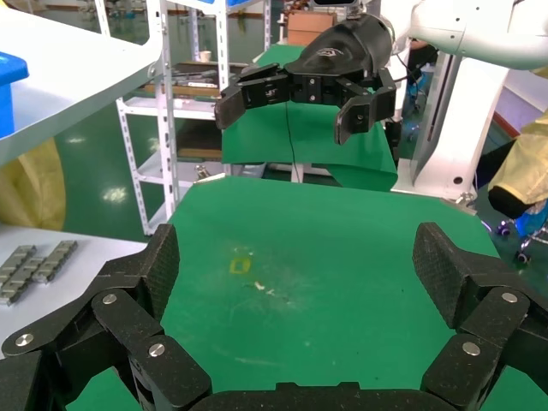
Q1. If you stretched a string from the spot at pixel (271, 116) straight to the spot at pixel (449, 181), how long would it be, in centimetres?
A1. 110

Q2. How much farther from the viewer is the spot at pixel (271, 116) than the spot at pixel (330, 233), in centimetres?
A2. 62

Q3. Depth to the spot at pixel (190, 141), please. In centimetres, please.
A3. 213

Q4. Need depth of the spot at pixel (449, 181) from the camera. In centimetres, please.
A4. 191

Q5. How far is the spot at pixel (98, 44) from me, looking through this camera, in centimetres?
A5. 54

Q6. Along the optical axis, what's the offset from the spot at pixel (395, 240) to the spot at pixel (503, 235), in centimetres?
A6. 152

